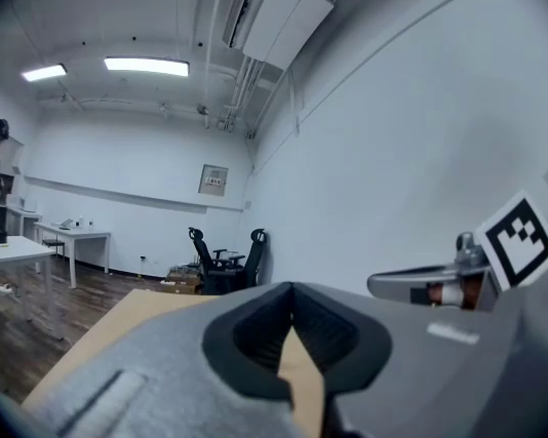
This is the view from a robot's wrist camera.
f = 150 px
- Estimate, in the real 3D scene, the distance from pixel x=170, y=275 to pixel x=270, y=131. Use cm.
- 260.5 cm.
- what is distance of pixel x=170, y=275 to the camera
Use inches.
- 82.7 in.
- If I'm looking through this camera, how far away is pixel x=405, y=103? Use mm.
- 384 mm.
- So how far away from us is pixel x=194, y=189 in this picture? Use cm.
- 243.2 cm.
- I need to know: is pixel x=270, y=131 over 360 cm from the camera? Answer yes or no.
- No.
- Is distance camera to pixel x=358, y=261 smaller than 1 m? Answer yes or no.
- Yes.
